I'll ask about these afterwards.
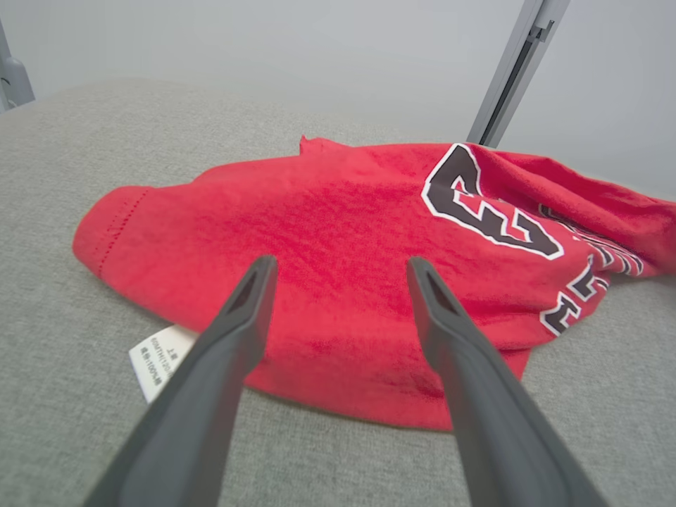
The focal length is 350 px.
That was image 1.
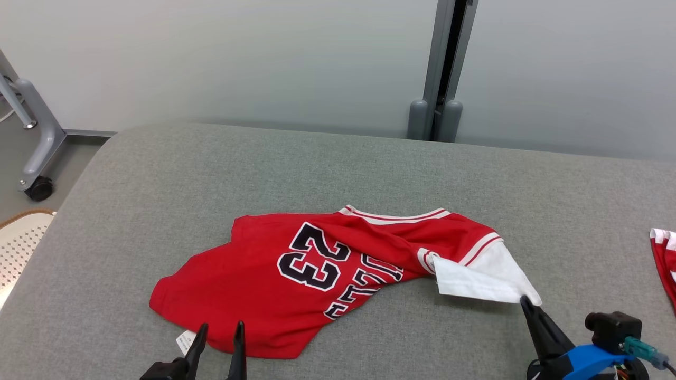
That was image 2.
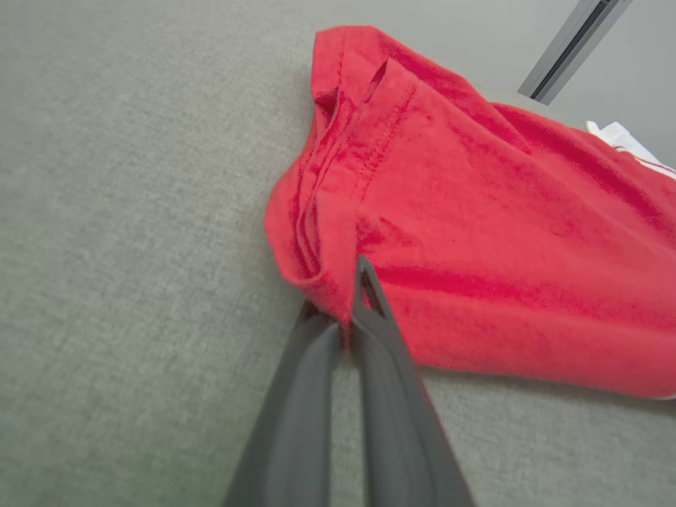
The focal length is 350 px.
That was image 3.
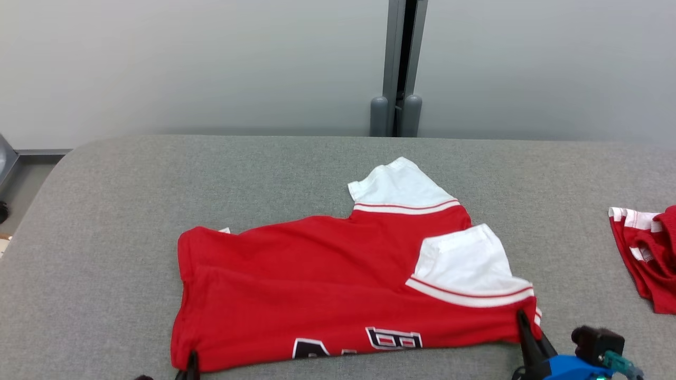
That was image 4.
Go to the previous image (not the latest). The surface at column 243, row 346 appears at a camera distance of 0.110 metres.
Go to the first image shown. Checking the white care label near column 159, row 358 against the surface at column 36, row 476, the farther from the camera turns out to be the white care label near column 159, row 358.
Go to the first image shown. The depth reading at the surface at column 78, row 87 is 0.379 metres.
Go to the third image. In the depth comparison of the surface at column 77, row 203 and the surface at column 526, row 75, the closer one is the surface at column 77, row 203.
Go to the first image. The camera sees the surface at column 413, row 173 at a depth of 0.222 metres.
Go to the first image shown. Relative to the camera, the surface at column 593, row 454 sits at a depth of 0.148 metres.
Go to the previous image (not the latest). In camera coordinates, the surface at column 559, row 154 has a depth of 0.219 metres.
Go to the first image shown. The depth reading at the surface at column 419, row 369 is 0.152 metres.
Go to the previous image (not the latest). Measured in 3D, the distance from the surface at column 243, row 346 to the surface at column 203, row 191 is 0.065 metres.
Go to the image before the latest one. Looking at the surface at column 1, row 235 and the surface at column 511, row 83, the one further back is the surface at column 511, row 83.
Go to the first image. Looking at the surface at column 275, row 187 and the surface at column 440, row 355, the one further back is the surface at column 275, row 187.
